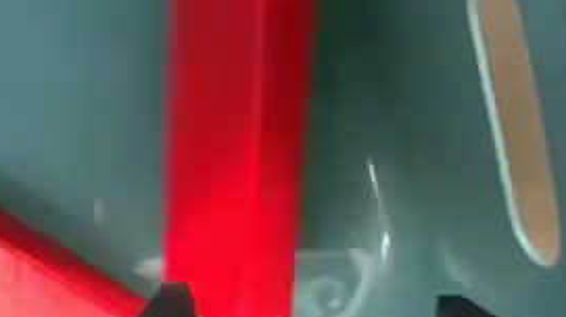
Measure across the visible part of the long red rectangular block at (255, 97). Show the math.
Actual size ≈ 3.0 cm
Edges: (168, 93), (305, 100)
Size in the image = √((305 − 168)² + (100 − 93)²) = 137 px
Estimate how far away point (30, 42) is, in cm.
14.6
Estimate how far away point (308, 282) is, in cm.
16.6
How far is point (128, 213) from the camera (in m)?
0.157
